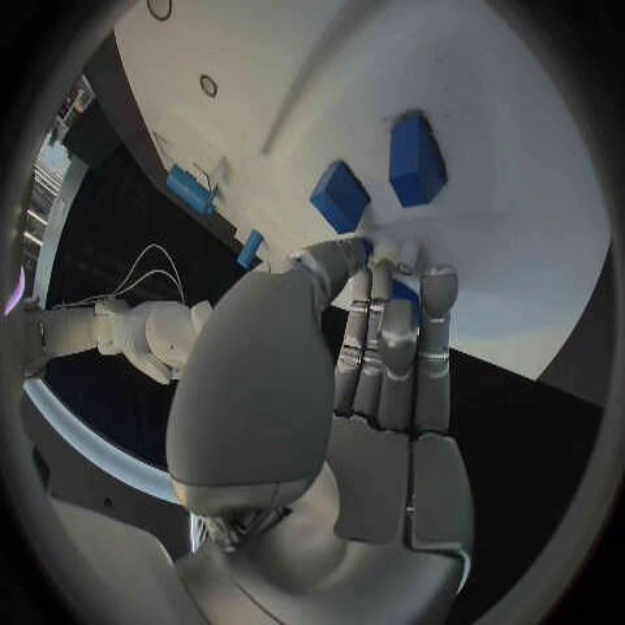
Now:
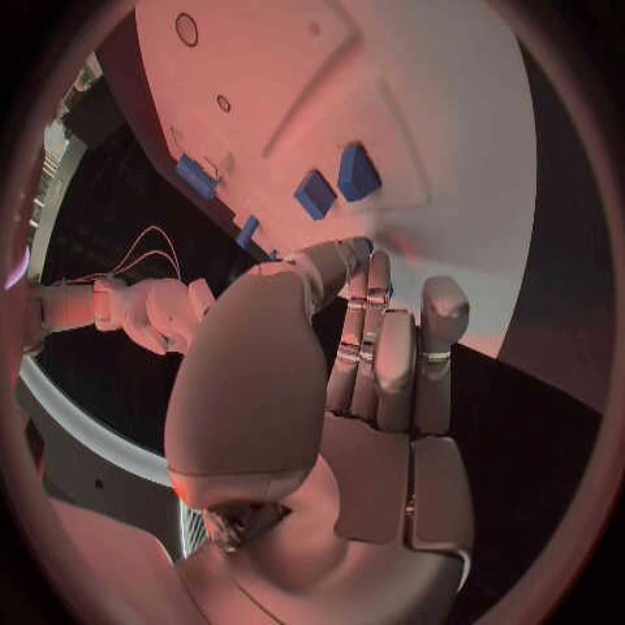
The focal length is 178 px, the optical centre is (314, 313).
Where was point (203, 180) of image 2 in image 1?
[197, 192]
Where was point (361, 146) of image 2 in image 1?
[422, 117]
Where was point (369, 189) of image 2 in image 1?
[434, 187]
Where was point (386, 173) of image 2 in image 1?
[455, 165]
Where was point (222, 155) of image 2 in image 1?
[214, 160]
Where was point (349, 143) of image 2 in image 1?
[402, 114]
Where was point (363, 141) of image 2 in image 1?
[424, 109]
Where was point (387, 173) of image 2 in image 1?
[457, 166]
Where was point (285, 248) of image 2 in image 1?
hidden
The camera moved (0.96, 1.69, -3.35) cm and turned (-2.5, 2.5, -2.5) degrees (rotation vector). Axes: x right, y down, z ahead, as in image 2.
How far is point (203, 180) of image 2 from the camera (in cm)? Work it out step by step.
In image 1: (197, 192)
Lens distortion: too large to triangulate
Depth by eye ≈ 18.7 cm
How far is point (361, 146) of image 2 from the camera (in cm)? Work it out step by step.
In image 1: (422, 117)
Lens distortion: too large to triangulate
Depth by eye ≈ 6.8 cm
